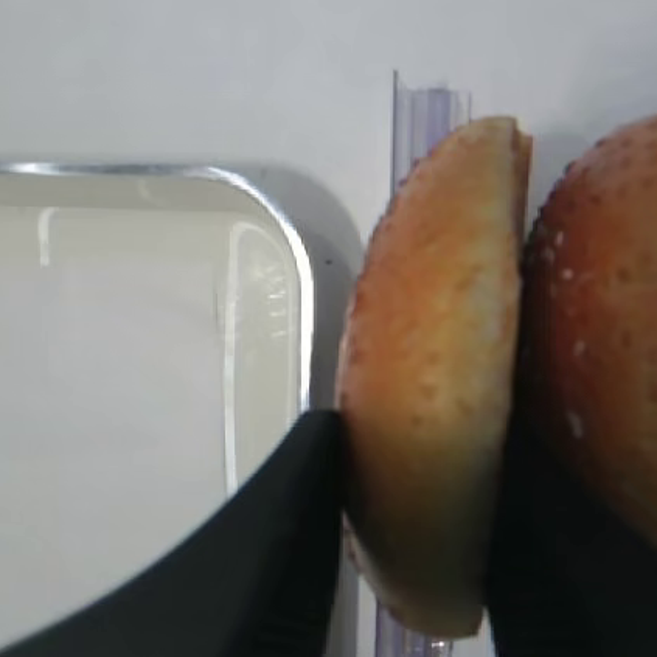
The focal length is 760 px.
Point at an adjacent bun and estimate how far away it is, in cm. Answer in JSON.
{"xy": [426, 361], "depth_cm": 10.4}
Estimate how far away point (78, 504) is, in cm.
22.0
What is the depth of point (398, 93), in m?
0.197
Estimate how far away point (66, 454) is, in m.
0.219
